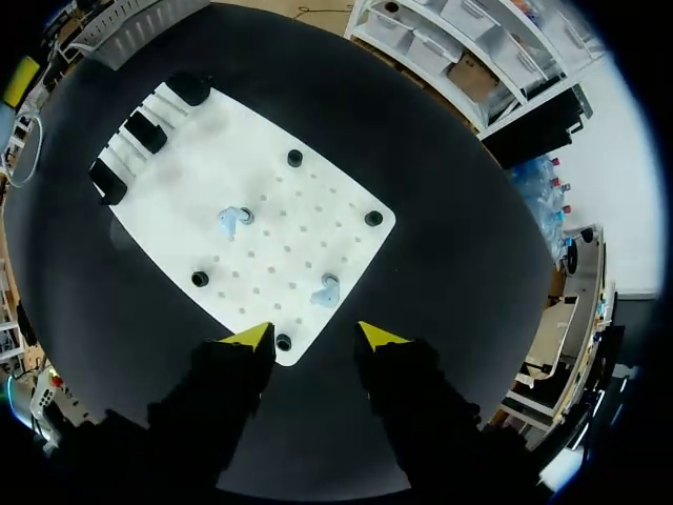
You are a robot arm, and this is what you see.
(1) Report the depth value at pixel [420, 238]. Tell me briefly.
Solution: Looks like 19.7 cm.
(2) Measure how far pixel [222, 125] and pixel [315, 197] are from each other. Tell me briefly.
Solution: Best guess: 11.0 cm.
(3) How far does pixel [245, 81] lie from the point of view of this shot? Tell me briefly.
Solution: Maybe 17.7 cm.
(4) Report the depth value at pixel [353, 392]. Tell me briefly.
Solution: About 17.6 cm from the camera.
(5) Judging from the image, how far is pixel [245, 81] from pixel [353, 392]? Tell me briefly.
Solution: approx 33.2 cm
